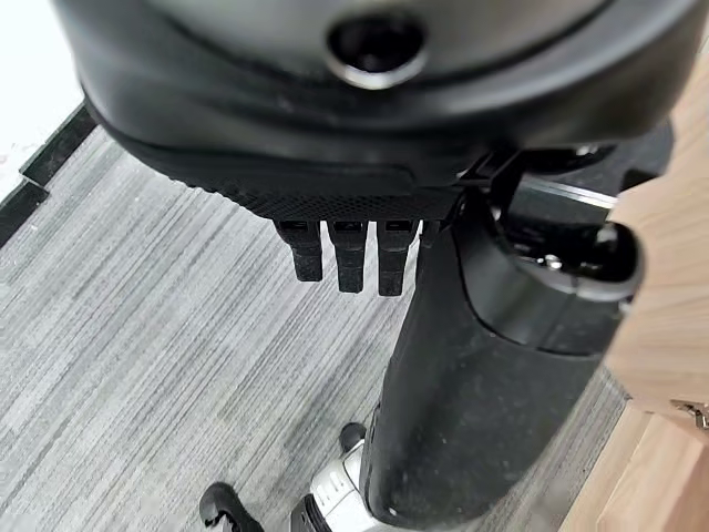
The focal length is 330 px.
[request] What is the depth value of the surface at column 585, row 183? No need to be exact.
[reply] 5 cm.
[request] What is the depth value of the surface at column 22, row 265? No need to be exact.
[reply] 62 cm.
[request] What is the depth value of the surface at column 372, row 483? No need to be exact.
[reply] 11 cm.
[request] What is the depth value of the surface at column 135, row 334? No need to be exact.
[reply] 62 cm.
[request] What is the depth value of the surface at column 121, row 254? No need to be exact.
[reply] 63 cm.
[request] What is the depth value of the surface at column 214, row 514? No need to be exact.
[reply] 51 cm.
